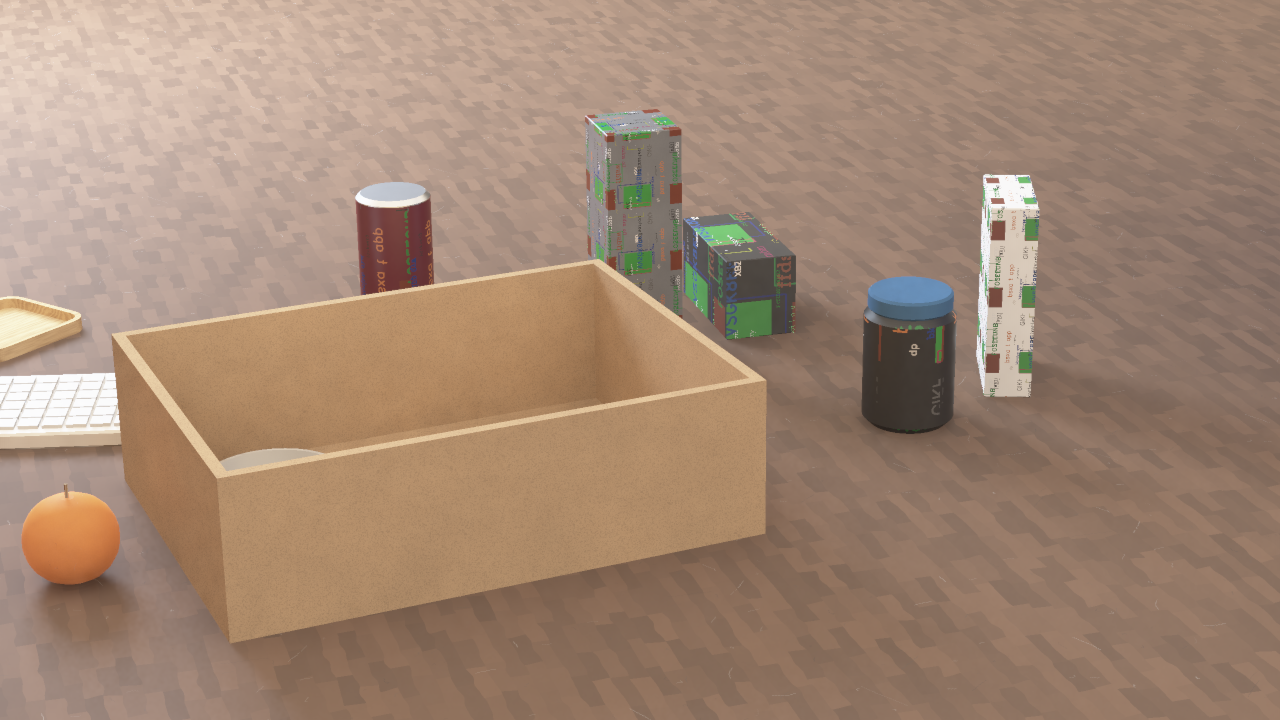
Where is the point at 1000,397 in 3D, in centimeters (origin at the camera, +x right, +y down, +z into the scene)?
(29.8, 3.1, 204.5)

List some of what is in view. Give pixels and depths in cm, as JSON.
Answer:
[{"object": "can", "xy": [394, 237], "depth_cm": 217.1}]

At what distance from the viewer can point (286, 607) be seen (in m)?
1.66

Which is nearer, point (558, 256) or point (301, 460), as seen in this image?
point (301, 460)

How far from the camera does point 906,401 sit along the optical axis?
1.96 m

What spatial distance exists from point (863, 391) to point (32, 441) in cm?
66.2

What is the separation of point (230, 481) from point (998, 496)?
23.25 inches

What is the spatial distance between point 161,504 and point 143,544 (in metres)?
0.03

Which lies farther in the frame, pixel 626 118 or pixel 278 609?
pixel 626 118

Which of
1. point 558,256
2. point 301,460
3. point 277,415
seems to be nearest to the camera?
point 301,460

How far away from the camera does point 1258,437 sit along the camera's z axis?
1960 mm

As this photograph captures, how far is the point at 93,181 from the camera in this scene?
8.703 feet

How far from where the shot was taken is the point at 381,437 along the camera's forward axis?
1973 mm

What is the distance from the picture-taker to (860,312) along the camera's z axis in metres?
2.24

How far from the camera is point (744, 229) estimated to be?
7.340 ft

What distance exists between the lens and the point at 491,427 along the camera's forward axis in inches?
66.29

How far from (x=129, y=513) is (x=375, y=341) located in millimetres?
237

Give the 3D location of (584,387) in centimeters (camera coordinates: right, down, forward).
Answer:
(-4.6, 2.3, 203.9)
